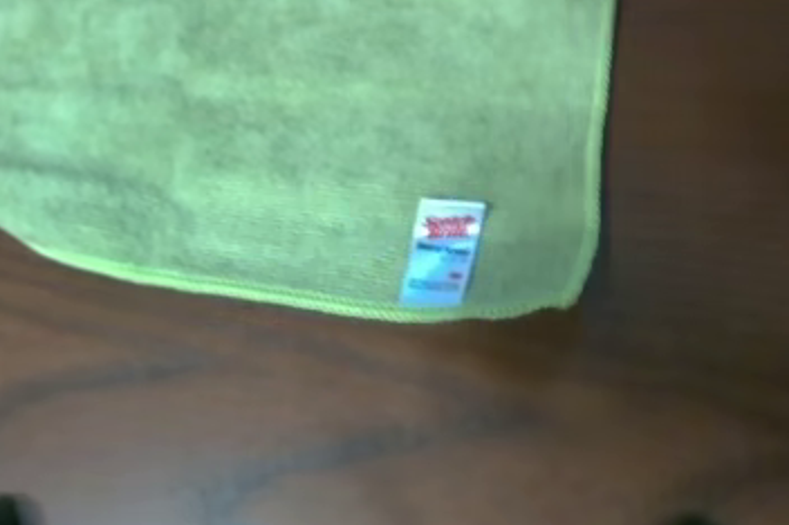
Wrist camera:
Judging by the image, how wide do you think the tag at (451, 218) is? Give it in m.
0.020 m
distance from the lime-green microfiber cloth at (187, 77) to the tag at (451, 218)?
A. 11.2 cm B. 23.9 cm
A
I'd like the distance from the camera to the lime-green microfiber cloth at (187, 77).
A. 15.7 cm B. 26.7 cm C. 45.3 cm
B
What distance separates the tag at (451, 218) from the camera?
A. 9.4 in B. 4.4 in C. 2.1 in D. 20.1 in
A
